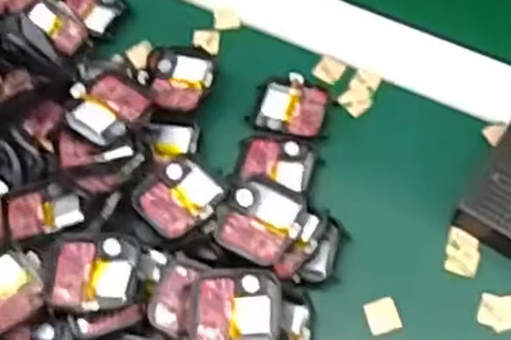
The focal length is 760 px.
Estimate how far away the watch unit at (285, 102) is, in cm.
43.7
